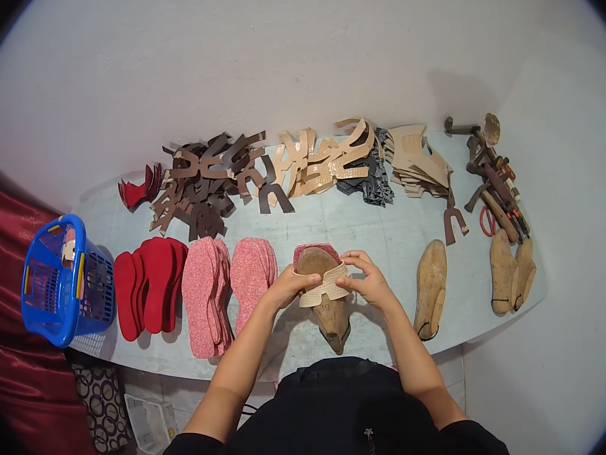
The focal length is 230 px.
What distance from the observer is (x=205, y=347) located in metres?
0.425

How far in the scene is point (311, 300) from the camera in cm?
39.7

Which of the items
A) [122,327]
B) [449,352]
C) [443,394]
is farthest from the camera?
[449,352]

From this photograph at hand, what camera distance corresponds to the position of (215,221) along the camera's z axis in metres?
0.621

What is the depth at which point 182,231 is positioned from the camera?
63.7 centimetres

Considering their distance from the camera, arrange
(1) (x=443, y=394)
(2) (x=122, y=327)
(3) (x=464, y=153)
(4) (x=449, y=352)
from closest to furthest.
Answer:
(1) (x=443, y=394) → (2) (x=122, y=327) → (3) (x=464, y=153) → (4) (x=449, y=352)

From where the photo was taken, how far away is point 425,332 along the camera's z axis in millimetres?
429

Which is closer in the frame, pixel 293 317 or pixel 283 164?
pixel 293 317

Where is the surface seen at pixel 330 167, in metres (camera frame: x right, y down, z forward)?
(0.075, -0.168, 0.635)

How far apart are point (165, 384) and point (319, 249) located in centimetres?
150.1

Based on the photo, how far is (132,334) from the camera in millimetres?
442

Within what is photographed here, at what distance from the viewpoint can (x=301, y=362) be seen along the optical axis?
0.471 metres

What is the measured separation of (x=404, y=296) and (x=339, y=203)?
0.978ft

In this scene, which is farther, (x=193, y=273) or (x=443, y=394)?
(x=193, y=273)

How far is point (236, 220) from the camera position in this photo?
0.638 metres

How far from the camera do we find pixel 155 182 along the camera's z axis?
68.1cm

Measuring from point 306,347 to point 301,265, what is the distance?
0.238m

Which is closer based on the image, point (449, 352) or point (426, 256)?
point (426, 256)

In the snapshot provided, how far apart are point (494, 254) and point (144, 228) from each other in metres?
1.103

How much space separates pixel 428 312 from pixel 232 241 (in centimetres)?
52.7

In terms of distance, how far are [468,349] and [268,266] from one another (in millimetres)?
1238

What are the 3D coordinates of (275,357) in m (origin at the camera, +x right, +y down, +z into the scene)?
(-0.065, 0.302, 0.483)

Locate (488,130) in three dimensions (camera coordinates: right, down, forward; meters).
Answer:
(0.549, -0.291, 0.487)
